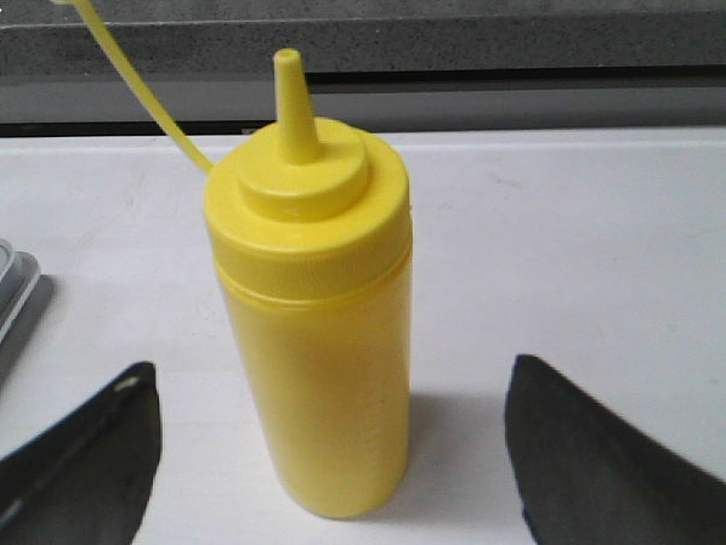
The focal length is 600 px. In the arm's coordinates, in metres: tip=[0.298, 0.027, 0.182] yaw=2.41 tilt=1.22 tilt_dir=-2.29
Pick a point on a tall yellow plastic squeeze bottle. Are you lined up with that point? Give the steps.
Tall yellow plastic squeeze bottle: pixel (311, 313)
Going straight down, the gripper lands: below the image
Gap right in the image ≈ -0.011 m
Gap up in the image ≈ 0.047 m
Image right, in the arm's axes = (cos(yaw), sin(yaw)) = (cos(2.41), sin(2.41)) = (-0.744, 0.668)
Image up, in the arm's axes = (-sin(yaw), cos(yaw)) = (-0.668, -0.744)
Move = gap right * image right + gap up * image up = -0.011 * (-0.744, 0.668) + 0.047 * (-0.668, -0.744) = (-0.023, -0.042) m
Goal = tip + move = (0.298, 0.027) + (-0.023, -0.042) = (0.275, -0.015) m
Distance to move = sqrt((-0.023)^2 + (-0.042)^2) = 0.048 m
Lined up (within 0.02 m)? 0.048 >= 0.02, so no
